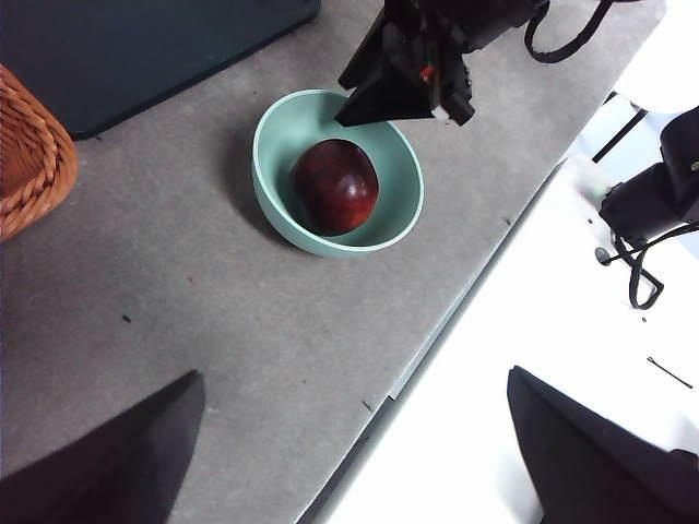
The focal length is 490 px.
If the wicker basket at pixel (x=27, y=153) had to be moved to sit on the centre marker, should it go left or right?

Right.

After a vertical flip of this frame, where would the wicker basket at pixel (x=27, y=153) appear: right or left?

Left.

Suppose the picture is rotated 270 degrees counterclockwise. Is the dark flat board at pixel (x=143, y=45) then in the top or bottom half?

Top.

